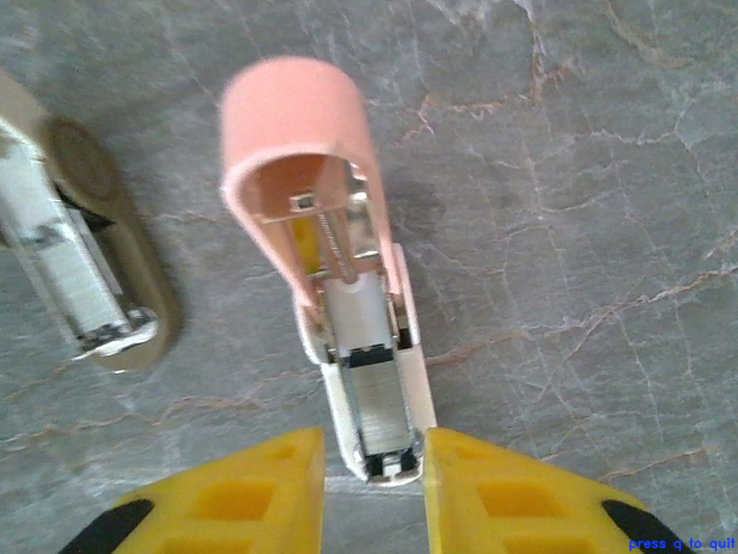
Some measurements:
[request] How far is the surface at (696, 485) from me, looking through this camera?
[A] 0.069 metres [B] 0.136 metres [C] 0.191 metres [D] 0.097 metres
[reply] [B]
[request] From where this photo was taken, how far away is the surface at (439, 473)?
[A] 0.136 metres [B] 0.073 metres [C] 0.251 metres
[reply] [B]
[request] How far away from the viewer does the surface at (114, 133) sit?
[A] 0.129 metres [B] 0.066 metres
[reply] [A]
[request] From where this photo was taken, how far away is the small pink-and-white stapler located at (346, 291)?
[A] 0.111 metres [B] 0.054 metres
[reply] [A]
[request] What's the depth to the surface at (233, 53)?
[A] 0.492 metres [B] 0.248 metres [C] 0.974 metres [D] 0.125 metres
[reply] [D]
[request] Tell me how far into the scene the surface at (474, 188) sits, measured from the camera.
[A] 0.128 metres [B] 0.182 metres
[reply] [A]
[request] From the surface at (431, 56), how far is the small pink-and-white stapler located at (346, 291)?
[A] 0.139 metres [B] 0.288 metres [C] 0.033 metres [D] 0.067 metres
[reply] [D]
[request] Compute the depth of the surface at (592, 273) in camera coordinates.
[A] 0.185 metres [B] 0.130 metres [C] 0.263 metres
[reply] [B]
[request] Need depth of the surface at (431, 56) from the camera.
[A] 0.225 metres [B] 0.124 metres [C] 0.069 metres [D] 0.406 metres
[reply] [B]
